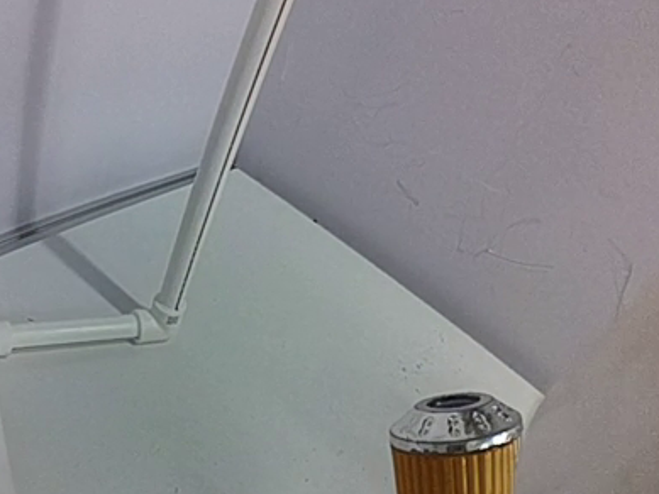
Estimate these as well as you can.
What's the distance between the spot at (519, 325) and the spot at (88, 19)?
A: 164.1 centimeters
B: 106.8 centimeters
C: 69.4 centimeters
C
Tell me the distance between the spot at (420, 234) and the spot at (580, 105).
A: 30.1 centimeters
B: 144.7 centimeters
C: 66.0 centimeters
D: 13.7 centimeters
A
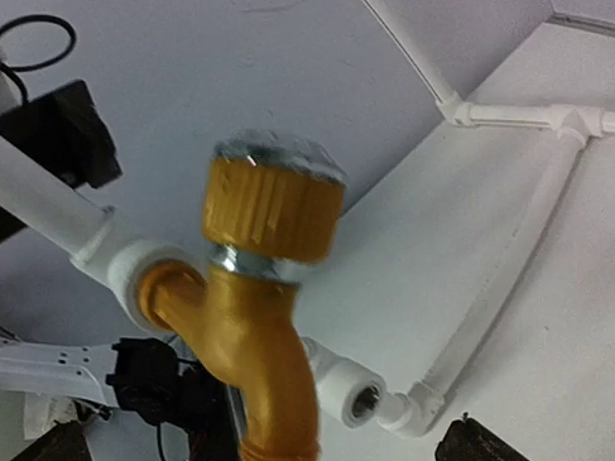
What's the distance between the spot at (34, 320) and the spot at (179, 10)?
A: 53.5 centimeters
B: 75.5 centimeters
A
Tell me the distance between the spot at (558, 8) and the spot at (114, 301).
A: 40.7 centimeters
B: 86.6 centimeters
B
